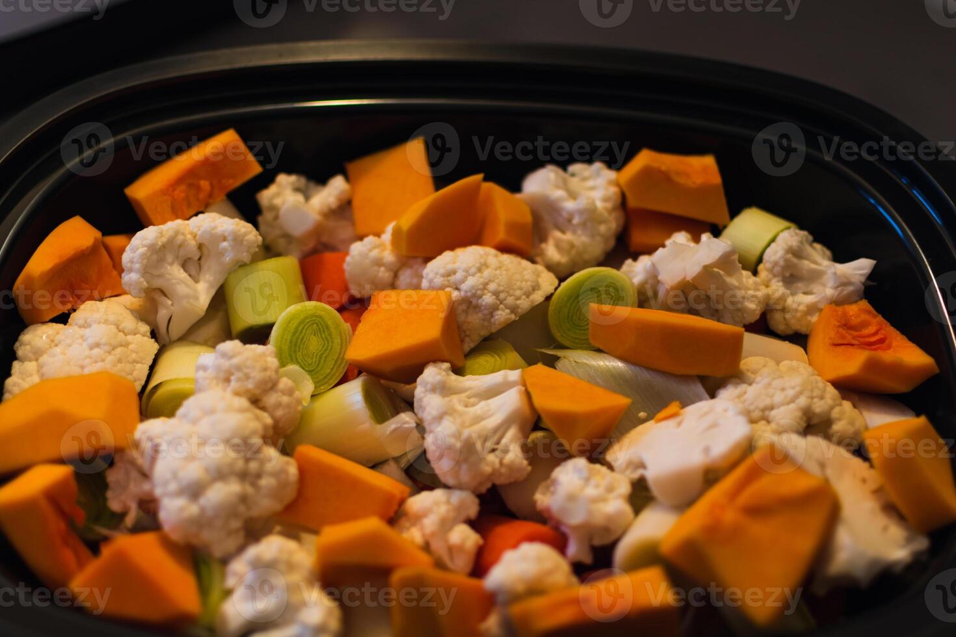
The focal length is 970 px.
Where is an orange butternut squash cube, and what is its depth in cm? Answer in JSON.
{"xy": [756, 533], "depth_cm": 25.0}
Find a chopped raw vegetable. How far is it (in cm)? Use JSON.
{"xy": [631, 384], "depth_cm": 30.0}
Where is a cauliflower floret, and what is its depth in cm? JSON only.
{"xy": [214, 470], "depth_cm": 25.5}
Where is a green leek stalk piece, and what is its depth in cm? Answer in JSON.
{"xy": [358, 423], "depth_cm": 28.8}
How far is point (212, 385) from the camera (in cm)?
27.8
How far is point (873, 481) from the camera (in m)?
0.273
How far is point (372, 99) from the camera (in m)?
0.347
